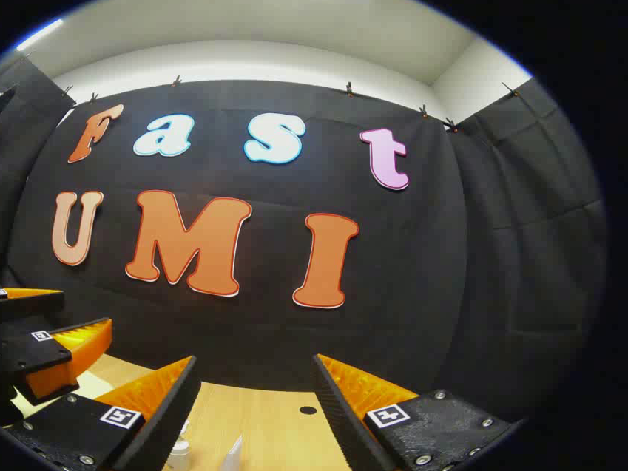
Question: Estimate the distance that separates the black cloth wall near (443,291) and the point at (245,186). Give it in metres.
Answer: It's about 0.781 m.

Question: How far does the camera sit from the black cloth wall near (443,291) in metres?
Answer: That's 0.753 m.

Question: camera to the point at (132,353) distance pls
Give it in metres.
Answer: Somewhere near 0.517 m.

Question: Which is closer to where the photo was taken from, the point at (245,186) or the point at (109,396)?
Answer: The point at (109,396) is nearer the lens.

